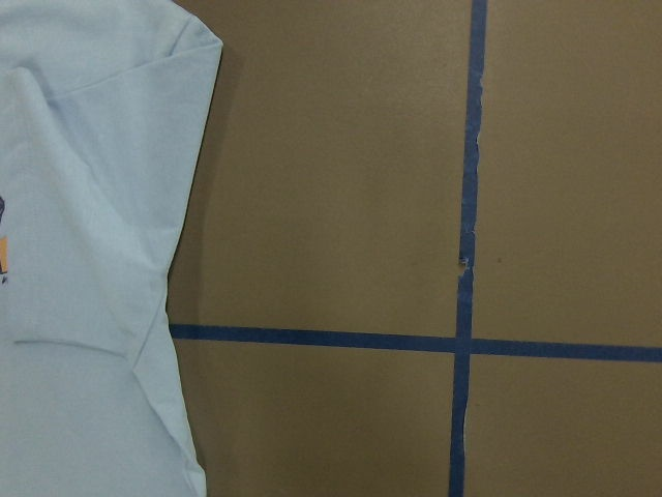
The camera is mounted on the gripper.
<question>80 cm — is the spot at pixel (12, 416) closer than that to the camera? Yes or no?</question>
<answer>yes</answer>
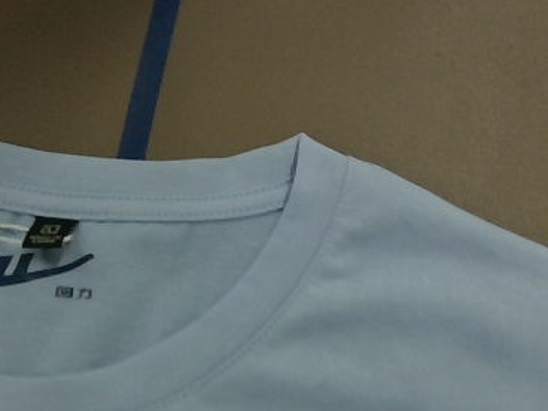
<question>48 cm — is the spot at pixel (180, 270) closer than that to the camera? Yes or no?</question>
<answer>yes</answer>
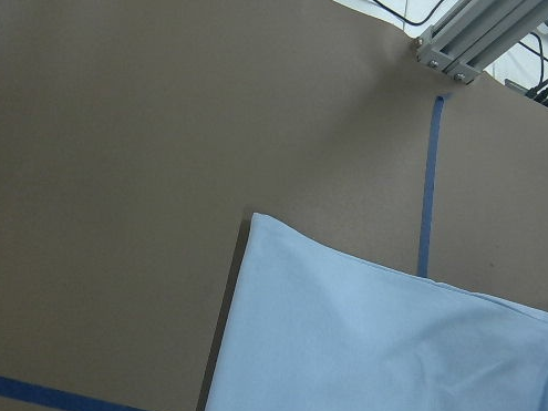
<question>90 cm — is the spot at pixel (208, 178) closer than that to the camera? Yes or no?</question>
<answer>yes</answer>
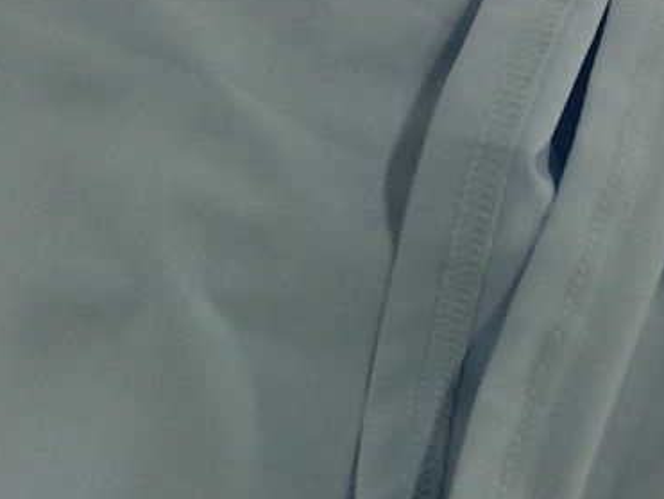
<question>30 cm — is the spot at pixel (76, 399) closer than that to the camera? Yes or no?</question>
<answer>yes</answer>
